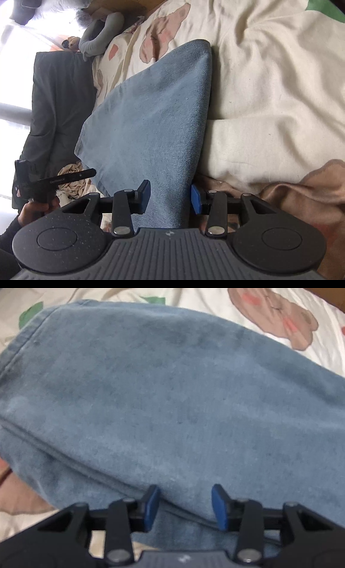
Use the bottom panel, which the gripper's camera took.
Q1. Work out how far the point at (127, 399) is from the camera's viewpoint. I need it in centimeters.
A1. Around 19.8 cm

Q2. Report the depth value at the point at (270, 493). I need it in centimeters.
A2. Around 18.8 cm

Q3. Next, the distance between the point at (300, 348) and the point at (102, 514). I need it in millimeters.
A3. Around 378 mm

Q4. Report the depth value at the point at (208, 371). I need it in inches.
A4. Around 9.3 in

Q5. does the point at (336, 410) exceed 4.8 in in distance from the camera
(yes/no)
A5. Yes

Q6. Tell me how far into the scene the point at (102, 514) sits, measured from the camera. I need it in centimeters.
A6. Around 8.7 cm

